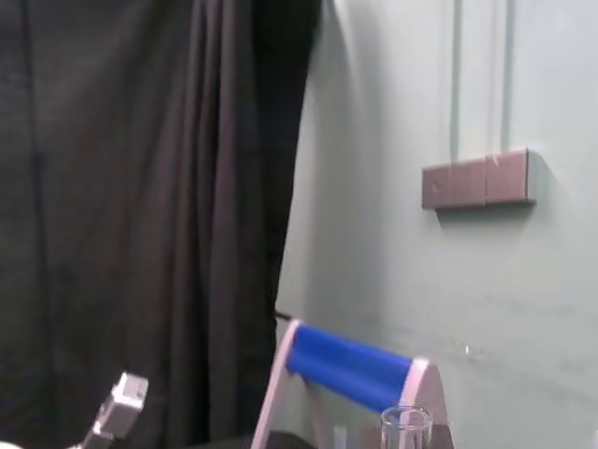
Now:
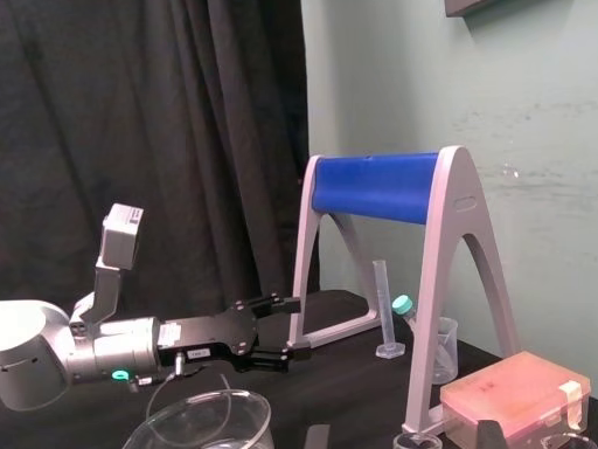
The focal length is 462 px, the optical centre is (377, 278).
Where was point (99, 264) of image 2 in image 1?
[96, 431]
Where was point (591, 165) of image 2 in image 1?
[531, 358]
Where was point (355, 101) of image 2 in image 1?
[329, 248]
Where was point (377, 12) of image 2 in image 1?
[362, 183]
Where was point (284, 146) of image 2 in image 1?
[260, 285]
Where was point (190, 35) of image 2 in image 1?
[194, 175]
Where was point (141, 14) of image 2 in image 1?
[152, 146]
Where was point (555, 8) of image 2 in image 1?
[510, 227]
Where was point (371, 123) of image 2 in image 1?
[341, 271]
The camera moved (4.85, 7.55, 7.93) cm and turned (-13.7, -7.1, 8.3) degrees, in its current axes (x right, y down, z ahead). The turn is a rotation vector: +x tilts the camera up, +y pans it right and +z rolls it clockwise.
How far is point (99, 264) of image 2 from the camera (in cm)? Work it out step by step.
Same point in image 1: (96, 431)
Lens distortion: small
Without the rotation = (96, 431) rotated by (13.7, 7.1, -8.3) degrees = (196, 340)
Shift in x = 196 - 99 = 97 px
Pixels from centre = 196 - 377 = -181 px
Depth = (focal length * move right - pixels from centre * move ahead) / shift = (462 * 4.85 - (-181) * 7.93) / 97 = (2240.7 - (-1435.33)) / 97 = 3676.03 / 97 = 37.9 cm
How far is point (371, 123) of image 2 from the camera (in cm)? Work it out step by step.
Same point in image 1: (341, 271)
Lens distortion: small
Without the rotation = (341, 271) rotated by (13.7, 7.1, -8.3) degrees = (389, 160)
Shift in y = 160 - 123 = 37 px
Pixels from centre = 160 - 278 = -118 px
Depth = (focal length * move down - pixels from centre * move ahead) / shift = (462 * 7.55 - (-118) * 7.93) / 37 = (3488.1 - (-935.74)) / 37 = 4423.84 / 37 = 119.6 cm
